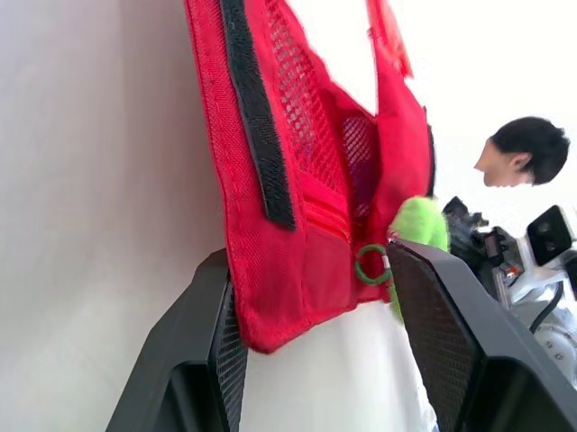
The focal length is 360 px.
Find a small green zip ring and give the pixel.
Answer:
(370, 265)

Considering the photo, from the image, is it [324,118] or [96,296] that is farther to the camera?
[324,118]

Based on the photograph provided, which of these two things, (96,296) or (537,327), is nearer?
(96,296)

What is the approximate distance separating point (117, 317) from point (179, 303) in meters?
0.043

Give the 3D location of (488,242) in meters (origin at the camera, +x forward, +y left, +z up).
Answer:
(0.315, -0.178, -0.023)

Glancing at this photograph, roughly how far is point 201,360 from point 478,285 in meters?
0.054

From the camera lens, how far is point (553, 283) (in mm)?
320

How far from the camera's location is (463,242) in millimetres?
303

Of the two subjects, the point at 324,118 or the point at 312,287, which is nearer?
the point at 312,287

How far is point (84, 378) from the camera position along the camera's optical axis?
89 mm

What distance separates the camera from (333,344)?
0.730ft

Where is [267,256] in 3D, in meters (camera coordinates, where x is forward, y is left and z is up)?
(0.080, 0.005, -0.009)

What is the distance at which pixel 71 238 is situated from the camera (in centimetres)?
9.3

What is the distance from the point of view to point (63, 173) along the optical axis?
0.309 ft

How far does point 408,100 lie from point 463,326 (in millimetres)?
203

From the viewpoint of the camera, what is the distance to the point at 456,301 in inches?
2.57

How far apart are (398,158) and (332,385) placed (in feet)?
0.469

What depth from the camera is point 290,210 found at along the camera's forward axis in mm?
87
